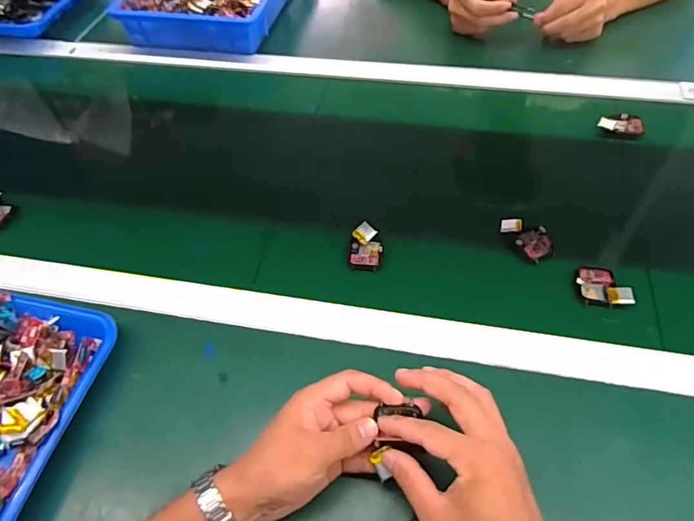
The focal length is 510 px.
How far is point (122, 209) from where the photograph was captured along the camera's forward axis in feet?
1.876

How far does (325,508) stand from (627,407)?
26.6cm

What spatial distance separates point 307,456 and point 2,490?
260 millimetres

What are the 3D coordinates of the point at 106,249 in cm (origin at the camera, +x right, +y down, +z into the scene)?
(-27.4, -1.2, 57.9)

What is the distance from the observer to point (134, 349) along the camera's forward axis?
0.485 meters

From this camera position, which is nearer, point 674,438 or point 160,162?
point 674,438

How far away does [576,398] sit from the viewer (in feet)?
1.458

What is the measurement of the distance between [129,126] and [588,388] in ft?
3.396

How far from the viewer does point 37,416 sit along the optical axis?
1.435ft

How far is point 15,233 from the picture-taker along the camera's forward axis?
599 mm

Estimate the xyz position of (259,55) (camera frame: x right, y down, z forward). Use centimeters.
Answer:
(-13.8, -32.3, 80.0)

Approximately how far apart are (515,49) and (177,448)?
0.761 metres

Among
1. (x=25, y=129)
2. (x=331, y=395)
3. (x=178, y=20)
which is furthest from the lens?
(x=25, y=129)

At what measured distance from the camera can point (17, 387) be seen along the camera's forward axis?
1.443ft

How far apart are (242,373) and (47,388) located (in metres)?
0.177

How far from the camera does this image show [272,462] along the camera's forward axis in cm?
35.0

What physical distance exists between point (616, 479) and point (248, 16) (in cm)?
74.2

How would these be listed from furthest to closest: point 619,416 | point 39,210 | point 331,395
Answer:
point 39,210 > point 619,416 > point 331,395

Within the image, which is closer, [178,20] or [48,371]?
[48,371]

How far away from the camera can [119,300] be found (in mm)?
541

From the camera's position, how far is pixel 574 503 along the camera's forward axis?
40.8 centimetres

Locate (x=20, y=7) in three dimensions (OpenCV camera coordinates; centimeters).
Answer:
(-55.7, -43.2, 86.5)

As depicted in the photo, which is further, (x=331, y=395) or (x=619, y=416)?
(x=619, y=416)
